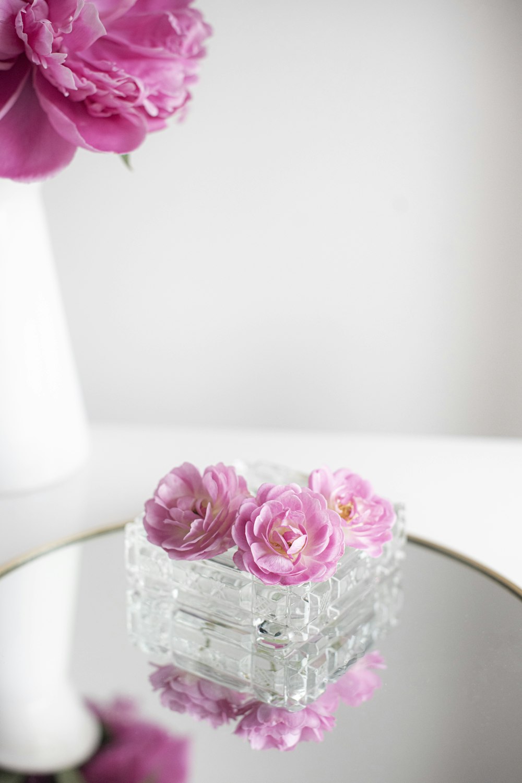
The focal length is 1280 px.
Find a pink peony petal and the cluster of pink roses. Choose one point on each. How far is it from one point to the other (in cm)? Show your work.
Pink peony petal: at (87, 124), depth ≈ 68.6 cm
Cluster of pink roses: at (268, 520), depth ≈ 57.1 cm
Offset across the image ≈ 22.3 cm
Depth offset = 68.6 − 57.1 = 11.5 cm
Distance = √(offset across the image² + depth offset²) = √(22.3² + 11.5²) = 25.1 cm
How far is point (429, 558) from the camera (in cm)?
69.9
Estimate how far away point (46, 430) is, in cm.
80.4
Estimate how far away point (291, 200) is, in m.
0.924
